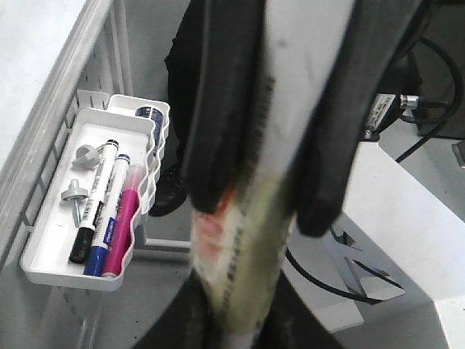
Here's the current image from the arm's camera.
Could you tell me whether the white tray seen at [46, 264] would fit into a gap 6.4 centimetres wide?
no
